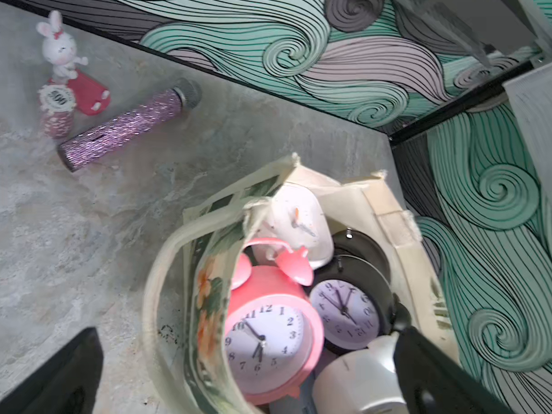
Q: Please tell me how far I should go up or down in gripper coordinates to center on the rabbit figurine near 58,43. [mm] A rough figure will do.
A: 43mm up.
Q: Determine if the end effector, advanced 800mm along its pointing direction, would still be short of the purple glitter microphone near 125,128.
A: Nope.
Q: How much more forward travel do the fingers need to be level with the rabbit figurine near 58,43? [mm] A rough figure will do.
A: 332mm.
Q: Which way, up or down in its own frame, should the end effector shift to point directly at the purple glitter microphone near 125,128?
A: Down.
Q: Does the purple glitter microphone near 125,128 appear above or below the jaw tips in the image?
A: Above.
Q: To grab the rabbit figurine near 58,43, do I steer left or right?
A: Left.
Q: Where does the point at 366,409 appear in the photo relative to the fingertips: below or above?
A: Below.
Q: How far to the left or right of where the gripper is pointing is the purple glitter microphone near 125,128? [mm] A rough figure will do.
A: 174mm left.
